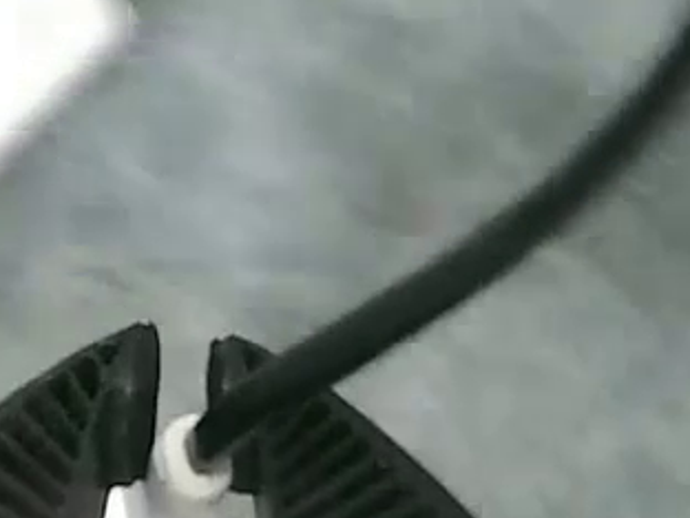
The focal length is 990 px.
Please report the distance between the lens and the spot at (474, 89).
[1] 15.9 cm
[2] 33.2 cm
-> 1
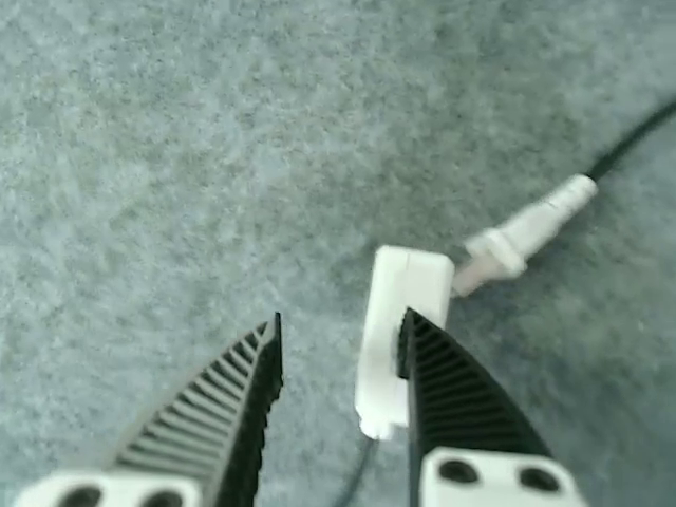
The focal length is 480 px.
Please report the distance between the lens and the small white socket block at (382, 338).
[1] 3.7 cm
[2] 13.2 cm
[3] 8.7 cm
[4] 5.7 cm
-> 2
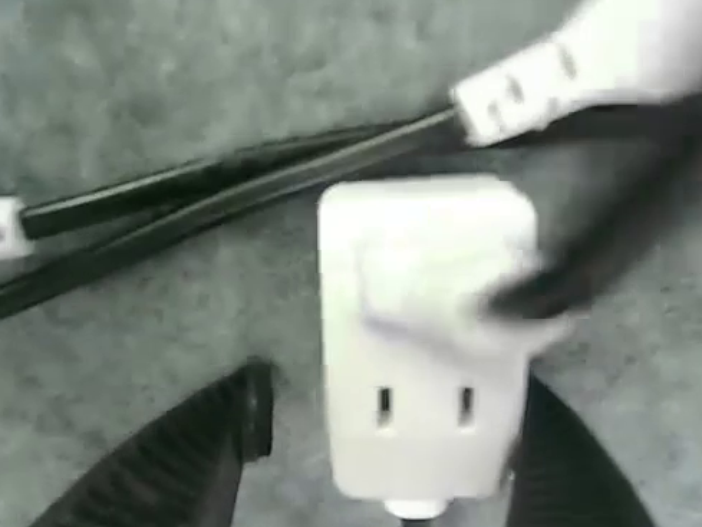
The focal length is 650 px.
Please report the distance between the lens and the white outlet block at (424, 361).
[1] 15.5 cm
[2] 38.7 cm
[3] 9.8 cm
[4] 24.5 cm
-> 3
